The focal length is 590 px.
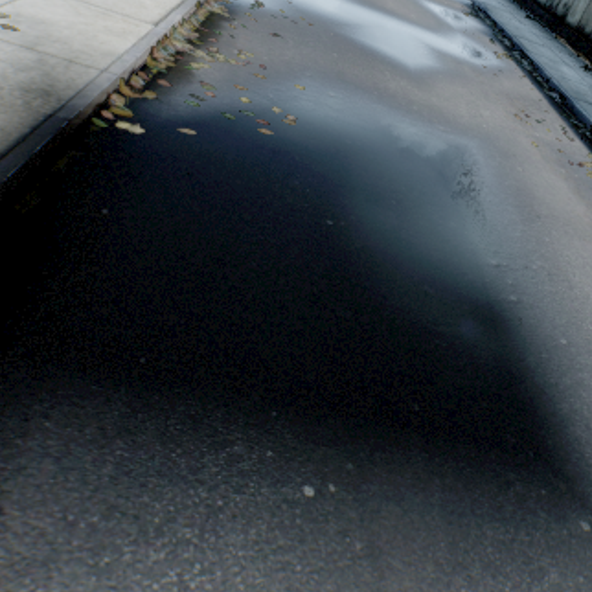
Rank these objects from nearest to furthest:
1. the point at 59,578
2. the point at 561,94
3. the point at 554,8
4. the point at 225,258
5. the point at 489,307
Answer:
the point at 59,578
the point at 225,258
the point at 489,307
the point at 561,94
the point at 554,8

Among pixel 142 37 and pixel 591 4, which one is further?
pixel 591 4

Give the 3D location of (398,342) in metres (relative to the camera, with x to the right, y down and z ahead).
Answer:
(0.77, 0.32, 4.36)

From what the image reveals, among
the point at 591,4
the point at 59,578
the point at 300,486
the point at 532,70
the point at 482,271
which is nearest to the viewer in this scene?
the point at 59,578

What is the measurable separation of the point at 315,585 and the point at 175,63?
242 inches

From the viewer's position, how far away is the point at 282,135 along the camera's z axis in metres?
6.48

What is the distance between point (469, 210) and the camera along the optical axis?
6360 millimetres

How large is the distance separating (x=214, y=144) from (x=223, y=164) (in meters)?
0.38

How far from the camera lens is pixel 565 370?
462 cm

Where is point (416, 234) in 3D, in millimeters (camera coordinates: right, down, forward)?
(1190, -616, 5624)

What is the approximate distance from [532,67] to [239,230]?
12.1m

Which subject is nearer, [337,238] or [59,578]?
[59,578]

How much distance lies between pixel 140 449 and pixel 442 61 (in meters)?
10.6

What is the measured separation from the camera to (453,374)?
14.0 ft

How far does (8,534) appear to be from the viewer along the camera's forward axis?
9.35 feet

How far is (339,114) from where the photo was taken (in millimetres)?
7437

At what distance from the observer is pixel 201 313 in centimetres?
408

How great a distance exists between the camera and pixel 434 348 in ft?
14.5

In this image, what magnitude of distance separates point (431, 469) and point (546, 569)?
783mm

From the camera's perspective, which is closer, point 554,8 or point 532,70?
point 532,70

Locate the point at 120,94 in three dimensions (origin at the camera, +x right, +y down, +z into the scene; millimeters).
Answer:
(-1748, -2074, 6069)

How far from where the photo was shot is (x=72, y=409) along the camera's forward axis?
3.35 meters

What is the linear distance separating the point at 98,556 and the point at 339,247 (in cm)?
294
